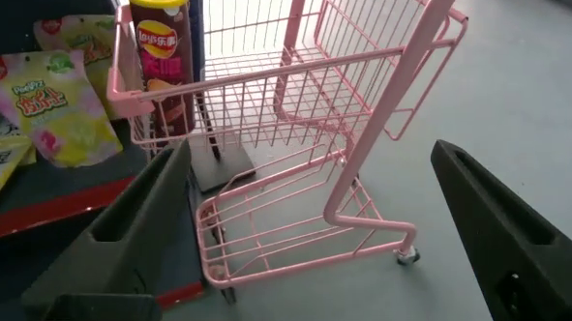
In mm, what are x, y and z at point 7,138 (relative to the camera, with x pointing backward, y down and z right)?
(-621, -43, -550)

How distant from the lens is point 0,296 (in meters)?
0.806

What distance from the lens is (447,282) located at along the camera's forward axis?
0.978 m

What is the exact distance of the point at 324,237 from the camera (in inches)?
38.90

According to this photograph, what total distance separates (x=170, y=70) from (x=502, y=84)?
1787mm

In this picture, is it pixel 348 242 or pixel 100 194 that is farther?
pixel 348 242

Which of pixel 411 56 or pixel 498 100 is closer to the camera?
pixel 411 56

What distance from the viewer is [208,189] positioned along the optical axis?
3.837 ft

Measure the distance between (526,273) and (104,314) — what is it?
0.092 meters

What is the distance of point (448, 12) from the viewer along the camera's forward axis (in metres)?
0.365

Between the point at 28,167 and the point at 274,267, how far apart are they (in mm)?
680

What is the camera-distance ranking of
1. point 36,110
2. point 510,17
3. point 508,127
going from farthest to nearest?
point 510,17 > point 508,127 > point 36,110

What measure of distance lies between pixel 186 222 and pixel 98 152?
424mm

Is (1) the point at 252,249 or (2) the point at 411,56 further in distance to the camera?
(1) the point at 252,249

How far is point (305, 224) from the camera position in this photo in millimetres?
1089

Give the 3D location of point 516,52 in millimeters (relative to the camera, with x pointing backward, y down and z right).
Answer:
(-1833, -626, 1334)

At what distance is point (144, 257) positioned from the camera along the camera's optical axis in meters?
0.084

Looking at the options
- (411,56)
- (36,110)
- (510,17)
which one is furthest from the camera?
(510,17)

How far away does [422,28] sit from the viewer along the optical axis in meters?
0.377

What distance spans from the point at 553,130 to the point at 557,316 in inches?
70.45

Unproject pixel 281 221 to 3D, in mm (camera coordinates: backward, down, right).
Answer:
(-1104, 215, -18)

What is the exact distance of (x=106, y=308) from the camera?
63 mm

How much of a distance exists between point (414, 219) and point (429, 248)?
110mm
